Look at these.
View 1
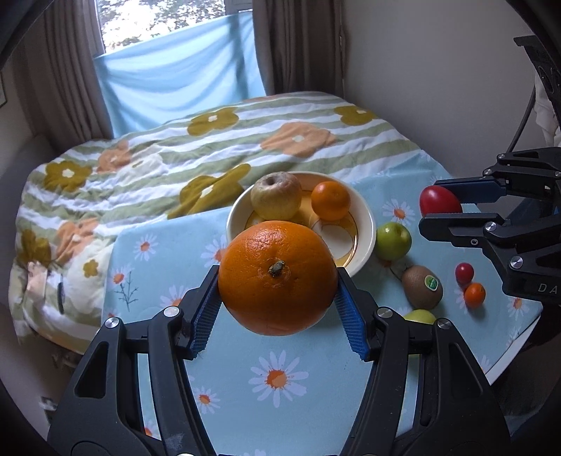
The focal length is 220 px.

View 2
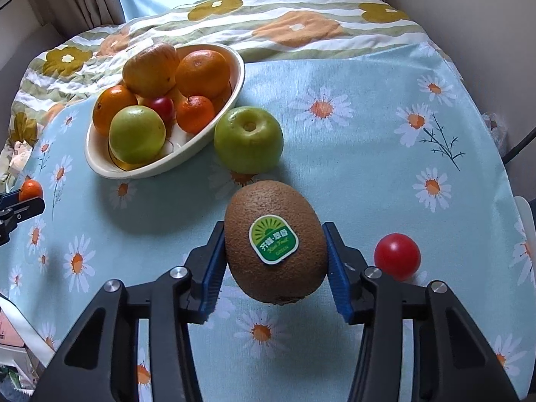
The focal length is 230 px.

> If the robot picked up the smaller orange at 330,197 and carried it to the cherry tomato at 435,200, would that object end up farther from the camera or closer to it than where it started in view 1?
closer
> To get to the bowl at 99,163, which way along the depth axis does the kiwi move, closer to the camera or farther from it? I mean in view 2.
farther
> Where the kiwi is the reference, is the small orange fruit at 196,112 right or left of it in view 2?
left
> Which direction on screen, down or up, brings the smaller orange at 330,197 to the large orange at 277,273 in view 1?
down
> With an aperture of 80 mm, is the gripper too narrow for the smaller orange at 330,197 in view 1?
no
